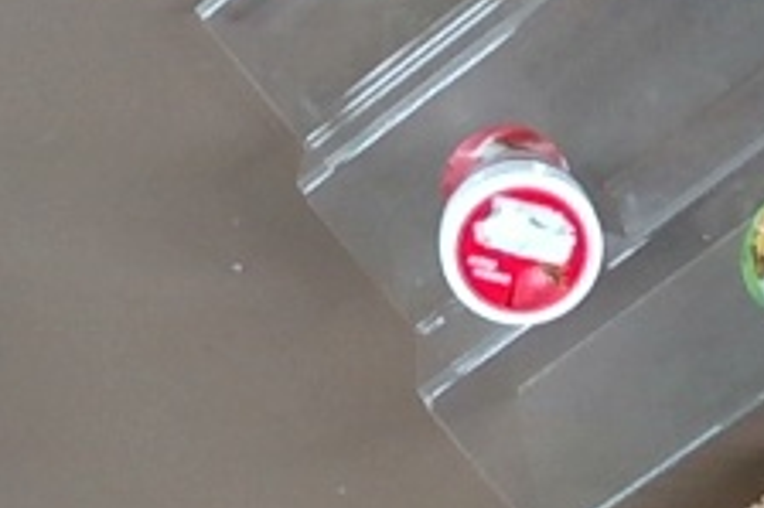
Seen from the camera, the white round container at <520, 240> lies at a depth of 403 millimetres.
